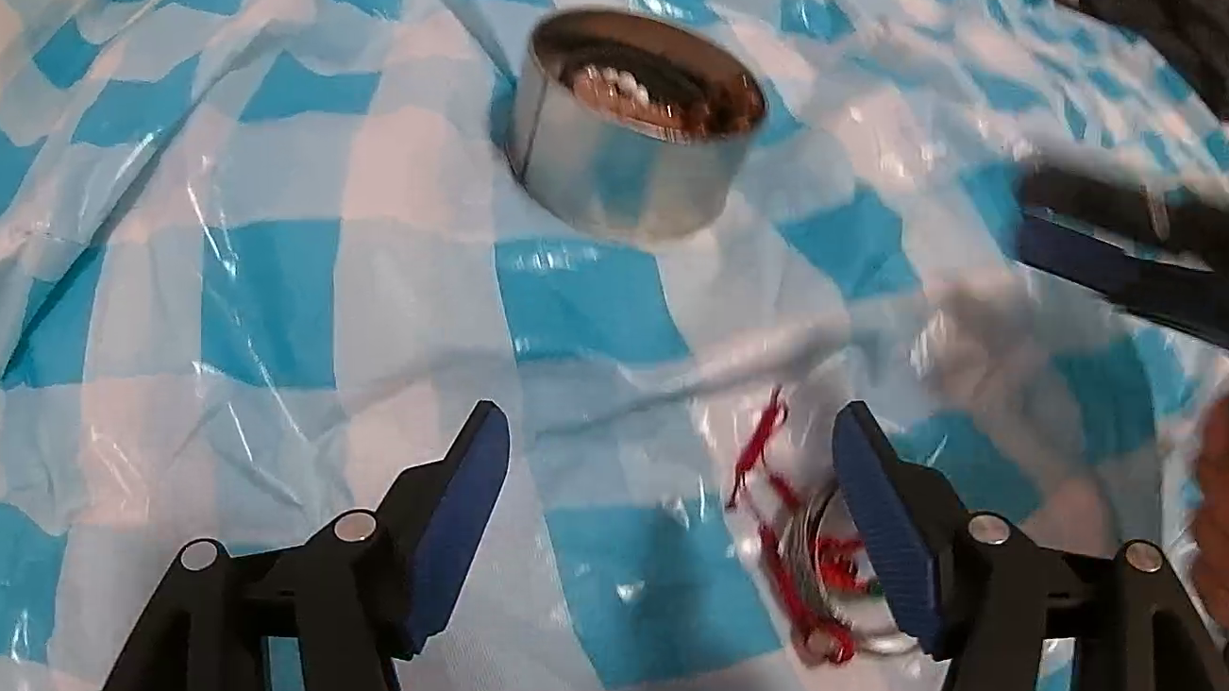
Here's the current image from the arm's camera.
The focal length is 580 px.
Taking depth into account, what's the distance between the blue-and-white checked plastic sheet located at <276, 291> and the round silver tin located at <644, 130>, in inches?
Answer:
The round silver tin located at <644, 130> lies at a distance from the blue-and-white checked plastic sheet located at <276, 291> of about 5.2 inches.
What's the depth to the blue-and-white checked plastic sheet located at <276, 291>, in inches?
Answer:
Measured from the camera, the blue-and-white checked plastic sheet located at <276, 291> is 6.1 inches away.
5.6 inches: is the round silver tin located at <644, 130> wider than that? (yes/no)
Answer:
No
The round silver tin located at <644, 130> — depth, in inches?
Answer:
The distance between the lens and the round silver tin located at <644, 130> is 7.4 inches.
